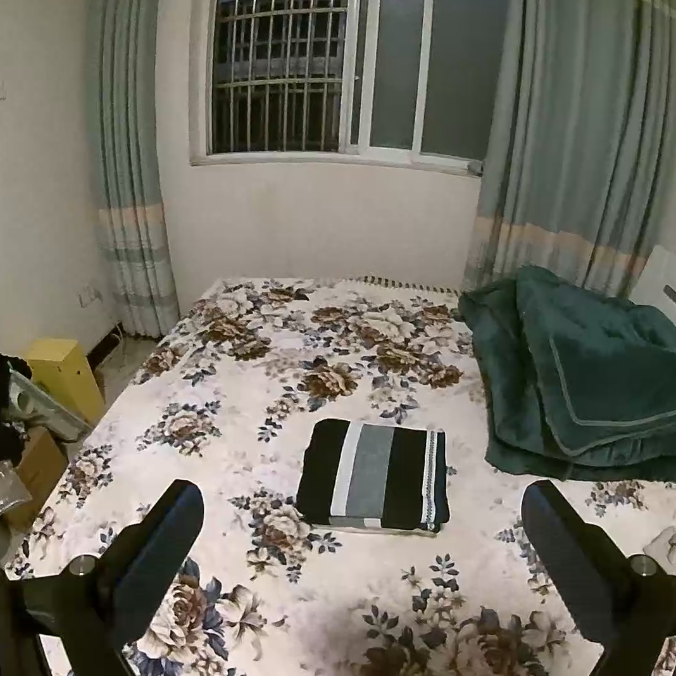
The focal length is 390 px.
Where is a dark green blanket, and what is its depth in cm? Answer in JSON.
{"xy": [595, 383], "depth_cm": 73.7}
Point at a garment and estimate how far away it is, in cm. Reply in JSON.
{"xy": [366, 477], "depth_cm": 73.4}
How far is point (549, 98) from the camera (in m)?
1.095
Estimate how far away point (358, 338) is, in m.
1.206
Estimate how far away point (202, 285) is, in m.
1.805
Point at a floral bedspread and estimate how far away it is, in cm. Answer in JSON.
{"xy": [288, 635], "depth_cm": 52.3}
